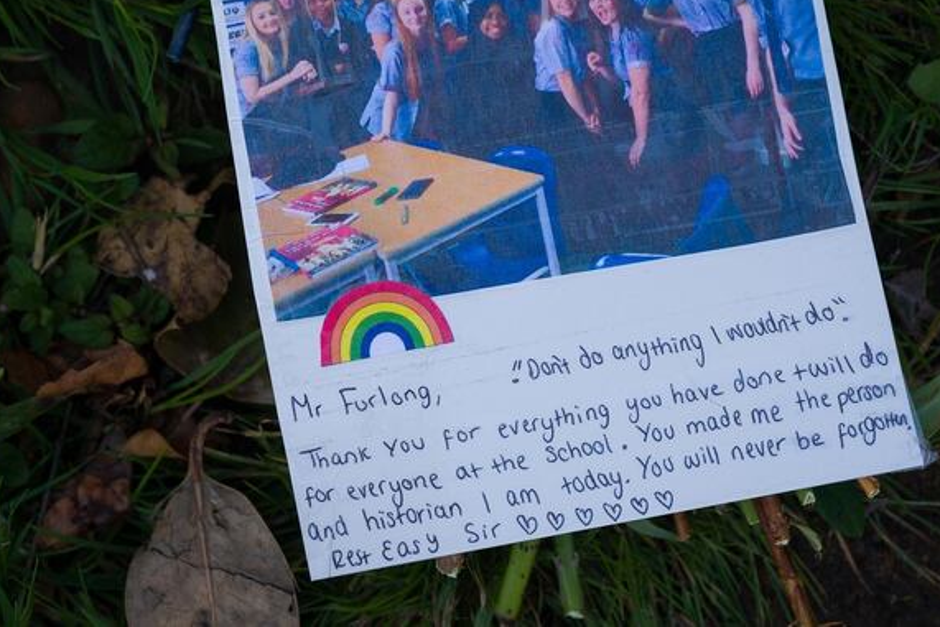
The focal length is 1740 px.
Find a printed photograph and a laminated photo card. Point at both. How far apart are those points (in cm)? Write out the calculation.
Printed photograph: at (529, 76), depth ≈ 55.3 cm
Laminated photo card: at (549, 199), depth ≈ 55.1 cm
Gap in the image plane ≈ 4.0 cm
Depth gap = 55.3 - 55.1 = 0.2 cm
Total distance = sqrt(gap in the image plane^2 + depth gap^2) = sqrt(4.0^2 + 0.2^2) = 4.0 cm
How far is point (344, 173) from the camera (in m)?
0.547
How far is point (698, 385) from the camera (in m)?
0.552
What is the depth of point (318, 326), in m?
0.545
